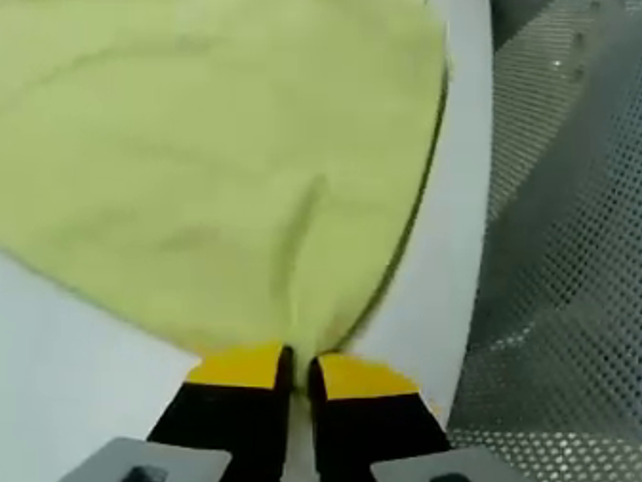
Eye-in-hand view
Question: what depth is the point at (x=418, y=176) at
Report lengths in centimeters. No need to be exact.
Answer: The depth is 17cm.

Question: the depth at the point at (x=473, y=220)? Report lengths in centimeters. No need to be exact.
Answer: It's roughly 17cm from the lens.

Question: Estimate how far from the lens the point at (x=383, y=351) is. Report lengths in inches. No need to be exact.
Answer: 6in or so.

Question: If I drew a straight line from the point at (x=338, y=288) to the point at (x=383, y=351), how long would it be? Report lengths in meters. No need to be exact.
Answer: 0.03m

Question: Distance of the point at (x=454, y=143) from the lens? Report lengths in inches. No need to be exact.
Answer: The camera is 7in from the point at (x=454, y=143).

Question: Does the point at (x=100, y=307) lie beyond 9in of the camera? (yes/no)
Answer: No

